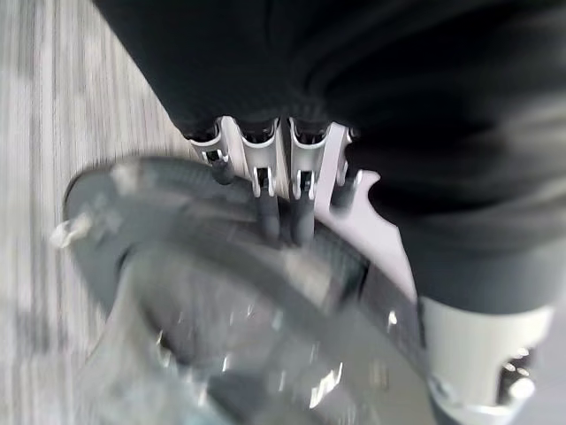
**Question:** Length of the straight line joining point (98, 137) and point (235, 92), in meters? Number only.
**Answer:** 0.710

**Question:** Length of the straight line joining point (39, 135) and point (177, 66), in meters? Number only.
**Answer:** 0.682

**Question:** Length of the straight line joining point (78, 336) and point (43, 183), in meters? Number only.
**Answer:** 0.302

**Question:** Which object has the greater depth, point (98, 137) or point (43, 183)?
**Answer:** point (98, 137)

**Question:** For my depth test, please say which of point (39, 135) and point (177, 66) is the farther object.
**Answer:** point (39, 135)

